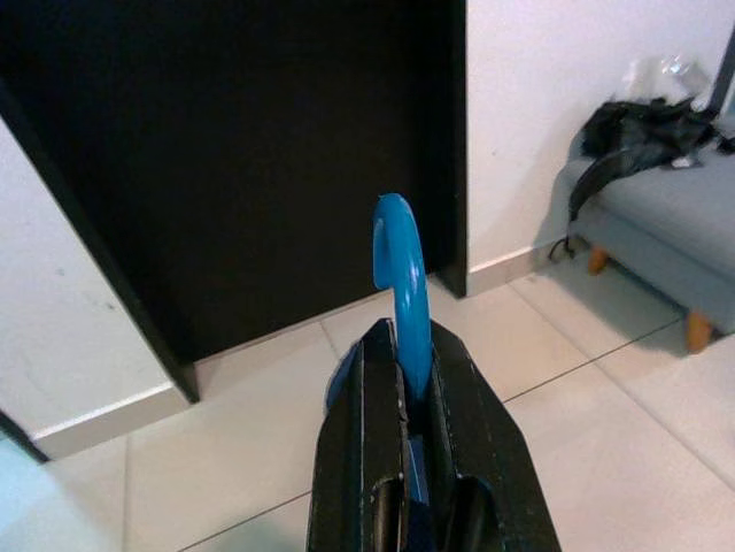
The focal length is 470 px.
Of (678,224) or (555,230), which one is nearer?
(678,224)

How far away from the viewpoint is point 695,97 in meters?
1.104

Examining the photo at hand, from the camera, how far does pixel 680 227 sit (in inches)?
36.95

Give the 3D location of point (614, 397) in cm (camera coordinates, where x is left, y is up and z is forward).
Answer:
(-55.1, -28.9, 103.4)

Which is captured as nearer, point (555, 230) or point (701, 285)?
point (701, 285)

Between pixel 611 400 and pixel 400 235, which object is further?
pixel 611 400

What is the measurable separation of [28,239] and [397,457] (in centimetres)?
101.7

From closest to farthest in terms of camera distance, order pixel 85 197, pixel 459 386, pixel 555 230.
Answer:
pixel 459 386 < pixel 85 197 < pixel 555 230

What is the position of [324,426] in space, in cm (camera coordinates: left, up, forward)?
(0.7, -2.6, 7.7)

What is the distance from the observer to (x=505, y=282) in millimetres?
1367

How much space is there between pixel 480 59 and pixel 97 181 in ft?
2.670

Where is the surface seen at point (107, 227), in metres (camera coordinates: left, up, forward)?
(0.518, 0.080, 0.923)

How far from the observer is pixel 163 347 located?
1060mm

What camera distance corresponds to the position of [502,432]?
0.069 metres

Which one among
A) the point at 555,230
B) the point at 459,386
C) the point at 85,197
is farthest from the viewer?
the point at 555,230

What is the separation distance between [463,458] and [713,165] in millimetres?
1276

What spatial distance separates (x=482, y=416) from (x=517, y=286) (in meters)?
1.344

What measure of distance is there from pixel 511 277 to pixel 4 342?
4.060ft

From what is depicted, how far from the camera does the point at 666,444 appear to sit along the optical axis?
0.949 meters

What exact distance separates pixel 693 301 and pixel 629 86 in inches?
21.36

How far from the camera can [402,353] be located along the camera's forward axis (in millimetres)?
82

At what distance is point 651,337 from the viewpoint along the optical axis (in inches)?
44.87

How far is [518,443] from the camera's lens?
69 millimetres
